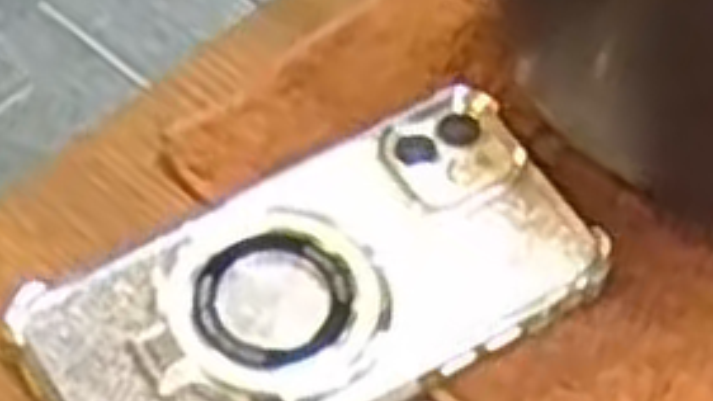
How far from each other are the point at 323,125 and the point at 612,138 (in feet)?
0.289

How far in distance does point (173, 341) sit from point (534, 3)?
130mm

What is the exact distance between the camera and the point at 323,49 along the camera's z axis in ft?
1.743

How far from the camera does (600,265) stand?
487 millimetres

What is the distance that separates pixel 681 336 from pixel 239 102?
0.466 feet

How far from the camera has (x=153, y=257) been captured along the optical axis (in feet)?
1.553

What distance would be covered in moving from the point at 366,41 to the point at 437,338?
107 millimetres

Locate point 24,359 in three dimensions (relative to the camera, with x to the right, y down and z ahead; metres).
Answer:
(-0.085, 0.041, 0.469)

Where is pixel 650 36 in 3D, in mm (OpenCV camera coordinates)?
(74, -41, 451)

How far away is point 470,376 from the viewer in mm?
470

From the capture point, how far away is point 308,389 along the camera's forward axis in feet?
1.520

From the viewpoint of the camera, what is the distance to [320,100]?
0.523 metres

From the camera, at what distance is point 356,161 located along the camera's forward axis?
0.497m

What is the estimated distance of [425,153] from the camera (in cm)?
50.4

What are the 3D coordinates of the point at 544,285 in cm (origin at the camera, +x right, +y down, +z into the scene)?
(5.0, 2.3, 48.3)

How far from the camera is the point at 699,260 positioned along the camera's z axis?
0.495 m

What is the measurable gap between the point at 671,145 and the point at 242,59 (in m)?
0.133
